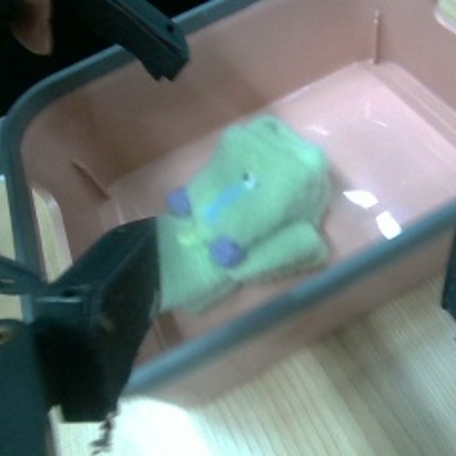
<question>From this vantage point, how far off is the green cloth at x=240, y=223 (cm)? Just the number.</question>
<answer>21.1</answer>
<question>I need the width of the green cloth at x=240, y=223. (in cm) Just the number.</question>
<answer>9.3</answer>
